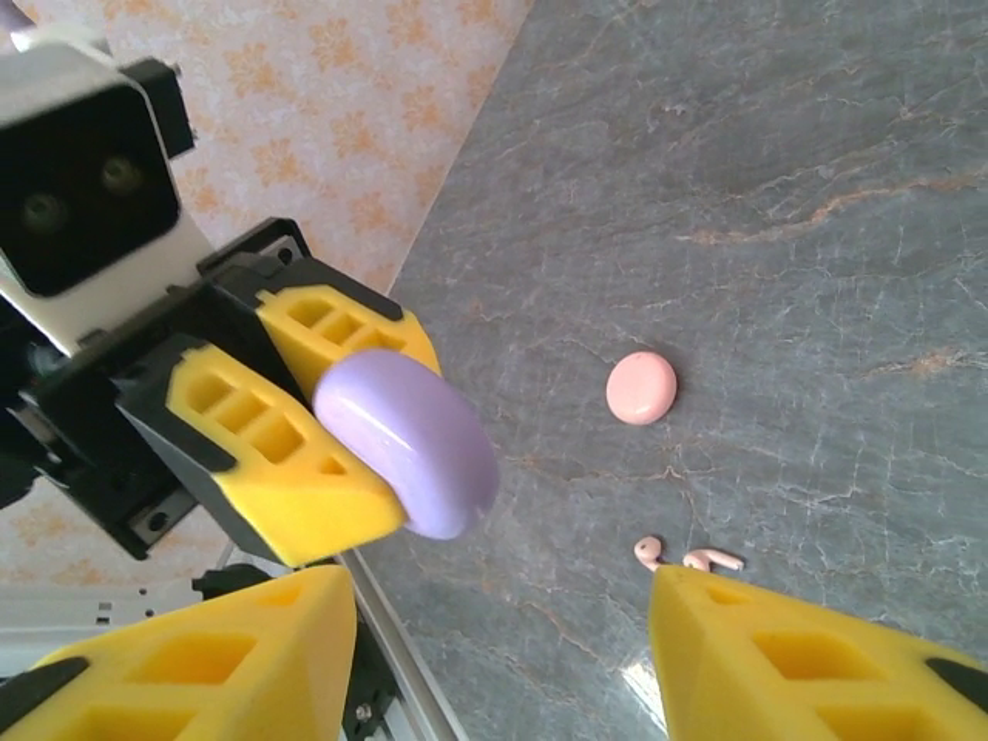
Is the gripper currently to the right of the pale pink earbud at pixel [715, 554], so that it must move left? no
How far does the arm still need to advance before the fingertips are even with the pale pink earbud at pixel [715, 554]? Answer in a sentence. Measured along the approach axis, the fingertips are short of the pale pink earbud at pixel [715, 554] by 0.190 metres.
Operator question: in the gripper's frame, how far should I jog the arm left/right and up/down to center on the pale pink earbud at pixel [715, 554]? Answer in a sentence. The sideways and vertical offset from the gripper's axis to the pale pink earbud at pixel [715, 554] is 0.121 metres to the right and 0.172 metres down.
